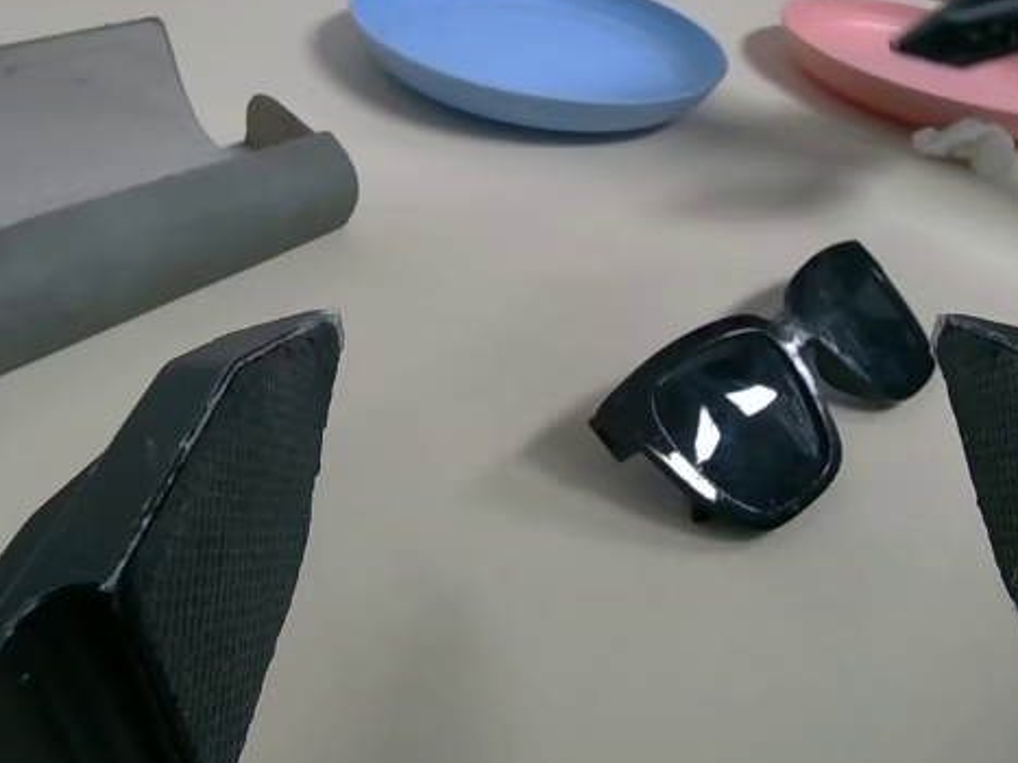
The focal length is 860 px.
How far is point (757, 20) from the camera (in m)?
0.570
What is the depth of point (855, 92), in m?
0.451
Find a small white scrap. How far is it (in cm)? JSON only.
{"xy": [962, 142], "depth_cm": 41.9}
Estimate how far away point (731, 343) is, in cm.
22.3
